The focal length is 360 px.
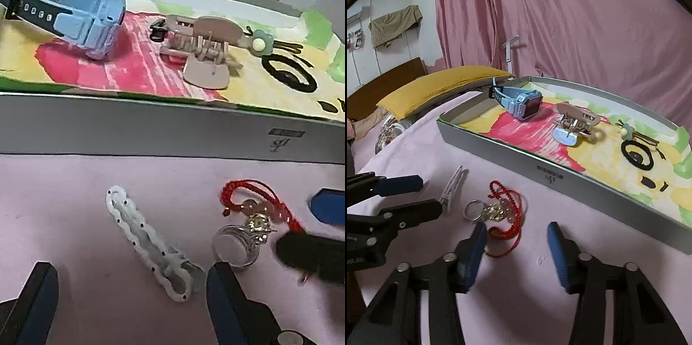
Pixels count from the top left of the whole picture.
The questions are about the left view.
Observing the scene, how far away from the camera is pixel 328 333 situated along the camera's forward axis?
13.6 centimetres

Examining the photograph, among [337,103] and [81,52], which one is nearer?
[81,52]

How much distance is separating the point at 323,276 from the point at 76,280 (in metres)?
0.099

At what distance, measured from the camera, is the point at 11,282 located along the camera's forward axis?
11.5 cm

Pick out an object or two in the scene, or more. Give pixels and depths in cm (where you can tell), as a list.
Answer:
- black hair tie [287,74]
- white hair clip [148,241]: 14.4 cm
- flower hair tie [260,40]
- key ring [249,222]
- blue watch [84,21]: 19.6 cm
- shallow grey tray [184,130]: 16.7 cm

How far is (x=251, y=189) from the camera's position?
18.1cm

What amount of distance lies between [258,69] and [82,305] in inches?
9.56

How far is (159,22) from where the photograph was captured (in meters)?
0.300

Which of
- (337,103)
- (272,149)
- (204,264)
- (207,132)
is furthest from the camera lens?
(337,103)

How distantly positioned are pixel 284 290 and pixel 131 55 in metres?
0.187

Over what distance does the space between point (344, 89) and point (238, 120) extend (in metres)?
0.219

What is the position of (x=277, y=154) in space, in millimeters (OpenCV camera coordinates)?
(61, -11, 200)

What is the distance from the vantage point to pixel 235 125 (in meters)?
0.171

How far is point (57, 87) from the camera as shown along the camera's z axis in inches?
5.33

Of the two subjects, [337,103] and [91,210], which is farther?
[337,103]

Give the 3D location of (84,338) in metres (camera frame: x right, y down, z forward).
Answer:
(-0.029, 0.057, 0.109)

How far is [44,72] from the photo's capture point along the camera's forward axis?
7.99 inches

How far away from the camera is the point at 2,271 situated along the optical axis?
11.6 cm
